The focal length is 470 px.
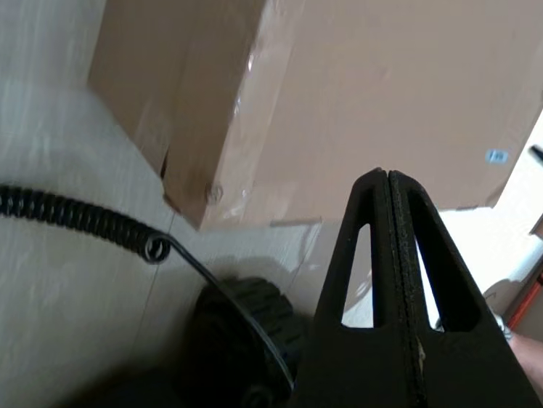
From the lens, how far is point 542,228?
101.9cm

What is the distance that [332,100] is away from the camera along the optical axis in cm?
23.8

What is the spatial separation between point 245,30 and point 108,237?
215 mm

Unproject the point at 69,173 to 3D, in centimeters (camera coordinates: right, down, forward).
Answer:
(-14.8, -2.3, 37.8)

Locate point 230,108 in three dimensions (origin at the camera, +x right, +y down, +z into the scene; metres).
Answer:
(-0.017, -0.041, 0.208)

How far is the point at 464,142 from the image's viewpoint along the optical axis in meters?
0.334

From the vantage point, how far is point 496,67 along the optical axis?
31.5 cm

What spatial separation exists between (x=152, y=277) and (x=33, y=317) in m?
0.100

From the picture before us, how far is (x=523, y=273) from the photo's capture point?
1.161m

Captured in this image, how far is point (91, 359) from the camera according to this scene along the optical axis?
0.490 m

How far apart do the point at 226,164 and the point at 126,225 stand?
6.68 inches

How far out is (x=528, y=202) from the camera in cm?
92.0

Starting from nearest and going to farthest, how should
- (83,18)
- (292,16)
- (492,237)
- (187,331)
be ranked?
(292,16) → (83,18) → (187,331) → (492,237)

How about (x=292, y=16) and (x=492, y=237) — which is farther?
(x=492, y=237)

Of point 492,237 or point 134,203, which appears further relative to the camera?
point 492,237

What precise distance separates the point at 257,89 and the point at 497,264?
3.198 feet

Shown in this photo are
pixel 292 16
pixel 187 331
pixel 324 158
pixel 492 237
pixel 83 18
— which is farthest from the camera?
pixel 492 237

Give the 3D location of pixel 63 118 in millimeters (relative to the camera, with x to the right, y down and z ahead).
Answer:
(-141, -59, 352)

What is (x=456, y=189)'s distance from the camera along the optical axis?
35.6 centimetres

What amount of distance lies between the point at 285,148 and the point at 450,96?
134 mm

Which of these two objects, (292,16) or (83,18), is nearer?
(292,16)

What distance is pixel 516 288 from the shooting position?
3.922ft

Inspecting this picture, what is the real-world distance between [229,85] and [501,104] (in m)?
0.236
